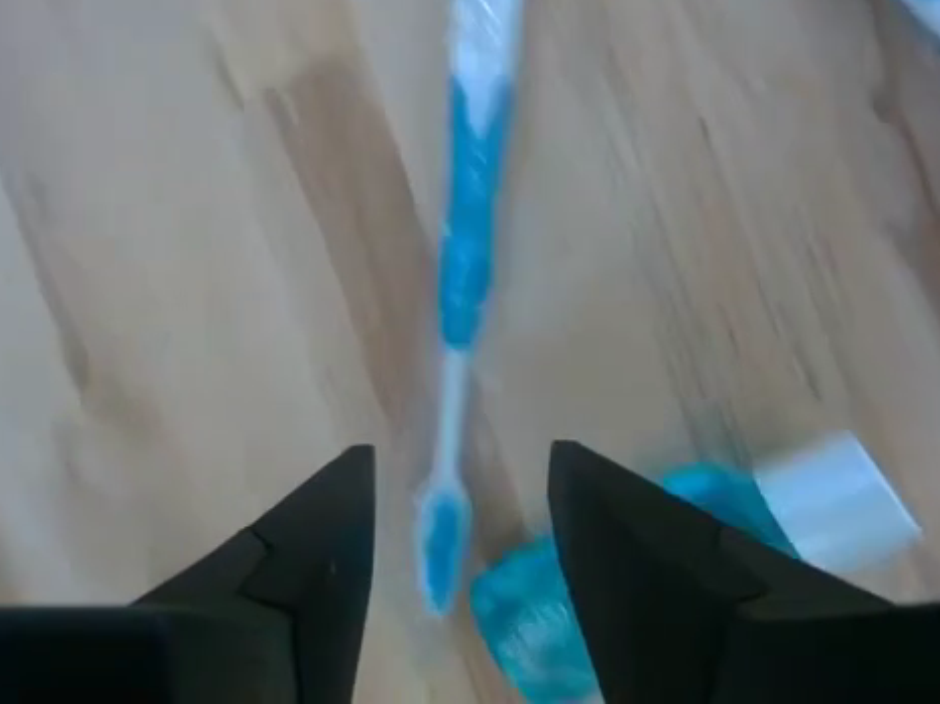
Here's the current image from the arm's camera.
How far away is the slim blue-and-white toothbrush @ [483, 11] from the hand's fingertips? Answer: 10.2 centimetres
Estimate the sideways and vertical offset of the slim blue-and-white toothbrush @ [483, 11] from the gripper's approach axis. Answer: right by 0.6 centimetres, up by 7.7 centimetres
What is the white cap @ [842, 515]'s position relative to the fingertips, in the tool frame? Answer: right by 7.1 centimetres, down by 1.6 centimetres, forward by 0.7 centimetres
